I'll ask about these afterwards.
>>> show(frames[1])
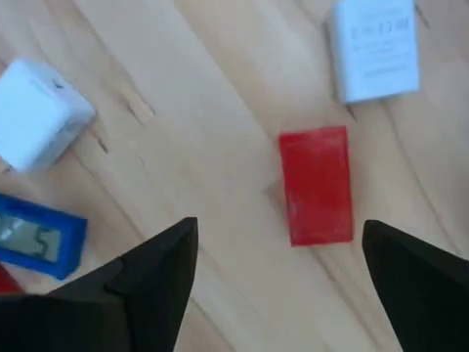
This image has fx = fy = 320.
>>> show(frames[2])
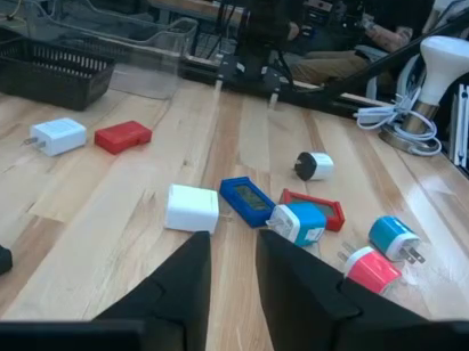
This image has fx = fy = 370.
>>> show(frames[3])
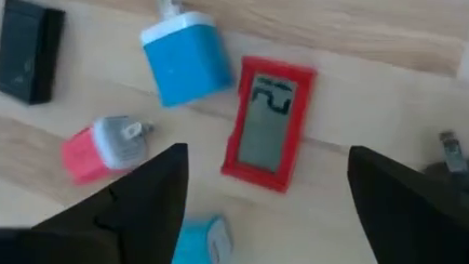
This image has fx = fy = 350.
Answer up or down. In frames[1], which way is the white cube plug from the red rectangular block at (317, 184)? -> up
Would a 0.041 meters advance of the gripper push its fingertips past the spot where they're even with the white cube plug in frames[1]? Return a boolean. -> False
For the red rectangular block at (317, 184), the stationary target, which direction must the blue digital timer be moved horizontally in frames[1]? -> right
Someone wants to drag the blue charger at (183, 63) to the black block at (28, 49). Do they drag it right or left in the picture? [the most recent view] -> left
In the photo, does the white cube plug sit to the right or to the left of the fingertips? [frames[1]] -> left
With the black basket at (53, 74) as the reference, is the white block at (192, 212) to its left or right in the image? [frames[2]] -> right
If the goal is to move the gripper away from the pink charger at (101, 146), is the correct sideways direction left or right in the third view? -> right
